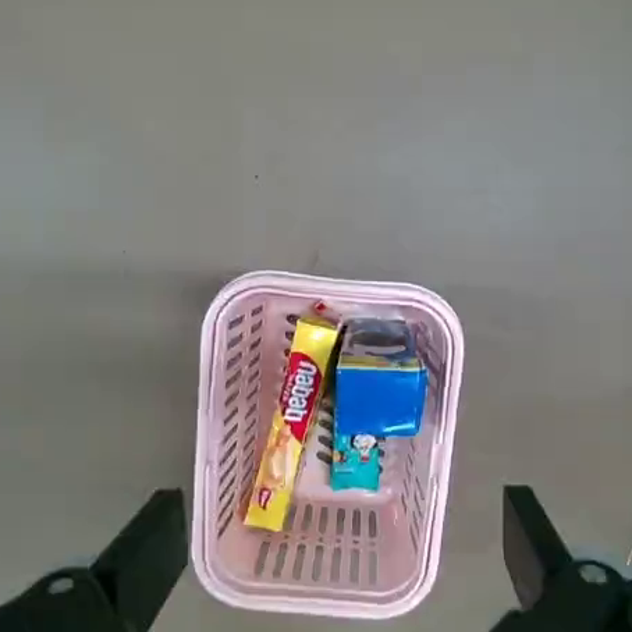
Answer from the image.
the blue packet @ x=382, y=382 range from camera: 15.4 in
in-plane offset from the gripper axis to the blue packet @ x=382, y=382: right: 0.4 in; down: 1.2 in
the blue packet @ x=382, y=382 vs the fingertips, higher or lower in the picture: higher
